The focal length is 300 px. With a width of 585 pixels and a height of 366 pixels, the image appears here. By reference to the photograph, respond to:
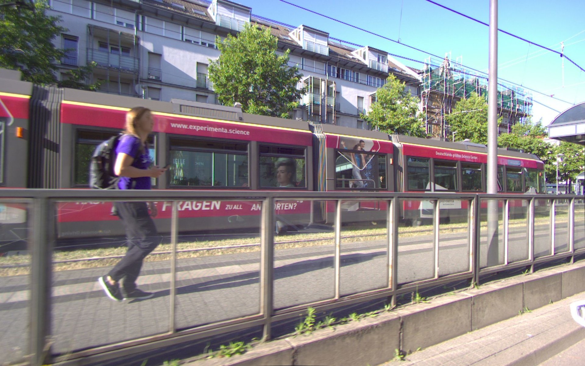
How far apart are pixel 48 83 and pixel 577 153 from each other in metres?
71.1

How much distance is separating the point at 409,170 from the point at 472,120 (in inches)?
1209

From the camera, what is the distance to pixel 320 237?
7.68 metres

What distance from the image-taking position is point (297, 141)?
883 centimetres

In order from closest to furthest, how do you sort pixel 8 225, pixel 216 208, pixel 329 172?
1. pixel 8 225
2. pixel 216 208
3. pixel 329 172

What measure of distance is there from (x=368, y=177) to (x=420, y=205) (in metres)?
2.77

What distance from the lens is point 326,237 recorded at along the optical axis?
25.3 feet

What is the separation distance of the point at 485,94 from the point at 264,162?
5514mm

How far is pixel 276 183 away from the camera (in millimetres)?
8942

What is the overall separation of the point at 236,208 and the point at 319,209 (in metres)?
2.59

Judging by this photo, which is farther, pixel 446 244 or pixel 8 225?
pixel 8 225

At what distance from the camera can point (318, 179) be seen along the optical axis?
9129 mm

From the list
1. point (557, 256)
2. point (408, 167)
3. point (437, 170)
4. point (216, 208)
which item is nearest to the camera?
point (557, 256)

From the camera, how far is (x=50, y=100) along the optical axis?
6012mm

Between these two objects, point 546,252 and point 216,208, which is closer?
point 546,252

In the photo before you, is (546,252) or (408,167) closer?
(546,252)

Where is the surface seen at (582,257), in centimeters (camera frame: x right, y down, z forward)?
(434, 105, 454)

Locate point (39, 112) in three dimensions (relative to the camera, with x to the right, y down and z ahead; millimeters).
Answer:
(-5019, -1371, 5908)

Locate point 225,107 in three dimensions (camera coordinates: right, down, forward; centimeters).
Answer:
(-187, -200, 803)

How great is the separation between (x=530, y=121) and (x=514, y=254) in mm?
52971

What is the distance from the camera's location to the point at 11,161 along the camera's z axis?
18.7ft

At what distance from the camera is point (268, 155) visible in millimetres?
8337

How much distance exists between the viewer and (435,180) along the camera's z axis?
11.9 metres
